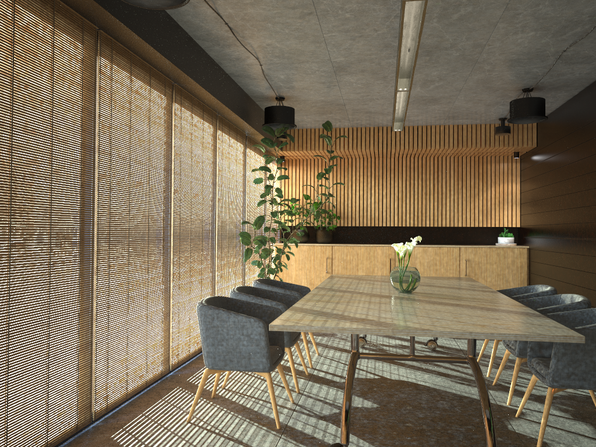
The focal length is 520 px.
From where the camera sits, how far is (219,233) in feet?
22.9

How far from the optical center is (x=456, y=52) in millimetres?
5671

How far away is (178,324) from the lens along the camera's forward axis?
5.61 meters

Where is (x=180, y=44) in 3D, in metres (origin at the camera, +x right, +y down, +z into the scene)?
(-1.14, -1.73, 5.00)

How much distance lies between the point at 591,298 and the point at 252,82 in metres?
5.29

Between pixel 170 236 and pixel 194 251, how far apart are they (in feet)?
2.31

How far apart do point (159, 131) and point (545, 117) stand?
16.6 feet

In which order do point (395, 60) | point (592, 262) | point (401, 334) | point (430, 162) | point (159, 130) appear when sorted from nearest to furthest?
point (401, 334) < point (159, 130) < point (395, 60) < point (592, 262) < point (430, 162)

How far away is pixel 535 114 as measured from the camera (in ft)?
22.6

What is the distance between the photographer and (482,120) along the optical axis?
29.7 feet

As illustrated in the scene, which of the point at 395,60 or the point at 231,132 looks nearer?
the point at 395,60

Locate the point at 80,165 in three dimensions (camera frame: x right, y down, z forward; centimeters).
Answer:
(-159, -43, 378)

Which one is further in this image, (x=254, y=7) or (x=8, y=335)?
(x=254, y=7)

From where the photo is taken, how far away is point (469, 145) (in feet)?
30.8

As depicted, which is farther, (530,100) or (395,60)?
(530,100)

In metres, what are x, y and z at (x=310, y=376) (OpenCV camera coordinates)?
(0.13, 1.59, 5.36)

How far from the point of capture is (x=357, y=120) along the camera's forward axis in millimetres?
9182

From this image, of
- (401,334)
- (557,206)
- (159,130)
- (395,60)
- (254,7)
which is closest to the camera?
(401,334)

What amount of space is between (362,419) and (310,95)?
4818mm

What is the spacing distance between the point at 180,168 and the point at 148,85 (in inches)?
41.3

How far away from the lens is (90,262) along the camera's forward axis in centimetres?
392

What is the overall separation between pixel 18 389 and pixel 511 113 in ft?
21.6

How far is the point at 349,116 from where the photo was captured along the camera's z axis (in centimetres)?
887
